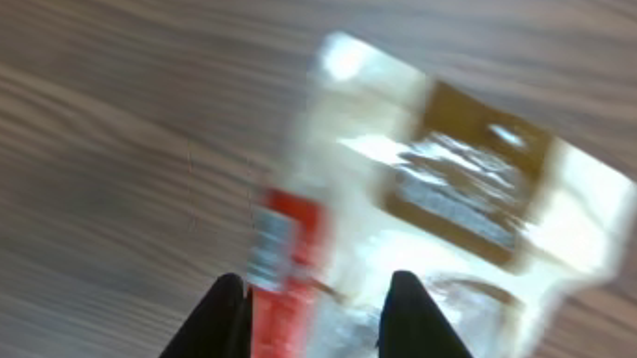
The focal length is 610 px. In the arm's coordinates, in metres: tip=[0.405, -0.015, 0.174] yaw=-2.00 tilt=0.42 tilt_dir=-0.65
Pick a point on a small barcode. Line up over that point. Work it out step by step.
Small barcode: at (275, 223)
Spot straight below the gripper: (268, 147)
Gap right in the image ≈ 0.003 m
Gap up in the image ≈ -0.031 m
Image right, in the arm's axes = (cos(yaw), sin(yaw)) = (cos(-2.00), sin(-2.00)) = (-0.416, -0.909)
Image up, in the arm's axes = (-sin(yaw), cos(yaw)) = (0.909, -0.416)
Move = gap right · image right + gap up · image up = 0.003 · (-0.416, -0.909) + (-0.031) · (0.909, -0.416) = (-0.029, 0.010) m
New position = tip + move = (0.405, -0.015) + (-0.029, 0.010) = (0.376, -0.005) m
Distance to move = √((-0.029)² + 0.010²) = 0.031 m
Lined up to begin with (within 0.02 m)? 0.031 ≥ 0.02, so no
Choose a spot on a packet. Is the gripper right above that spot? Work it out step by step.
Packet: at (428, 186)
Spot straight below the gripper: (268, 147)
Gap right in the image ≈ 0.068 m
Gap up in the image ≈ -0.014 m
Image right, in the arm's axes = (cos(yaw), sin(yaw)) = (cos(-2.00), sin(-2.00)) = (-0.416, -0.909)
Image up, in the arm's axes = (-sin(yaw), cos(yaw)) = (0.909, -0.416)
Move = gap right · image right + gap up · image up = 0.068 · (-0.416, -0.909) + (-0.014) · (0.909, -0.416) = (-0.041, -0.056) m
New position = tip + move = (0.405, -0.015) + (-0.041, -0.056) = (0.364, -0.071) m
Distance to move = √((-0.041)² + (-0.056)²) = 0.069 m
Lined up (within 0.02 m)? 0.069 ≥ 0.02, so no
